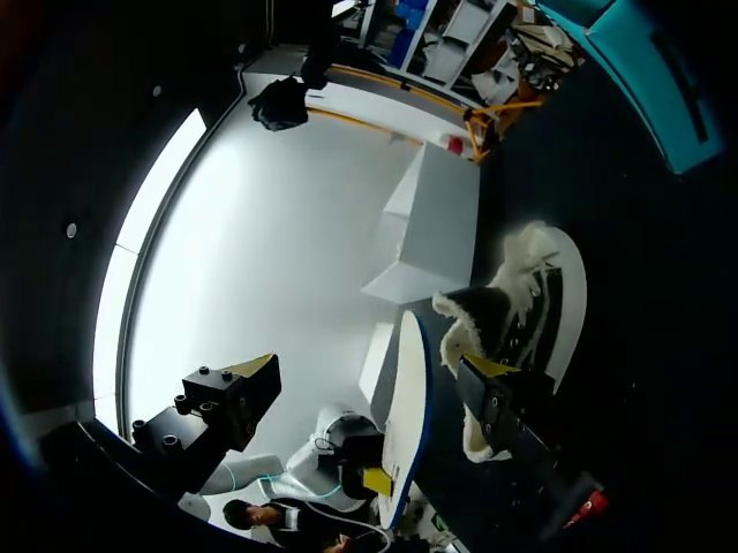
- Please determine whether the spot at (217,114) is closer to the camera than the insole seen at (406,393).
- No.
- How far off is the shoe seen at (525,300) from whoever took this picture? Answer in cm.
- Around 17.7 centimeters.
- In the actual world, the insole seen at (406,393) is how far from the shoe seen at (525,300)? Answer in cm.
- Close to 13.2 centimeters.
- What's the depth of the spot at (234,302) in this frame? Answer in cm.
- 149.0 centimeters from the camera.
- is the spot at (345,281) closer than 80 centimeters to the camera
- No.
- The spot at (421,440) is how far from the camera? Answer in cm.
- The depth is 14.6 centimeters.
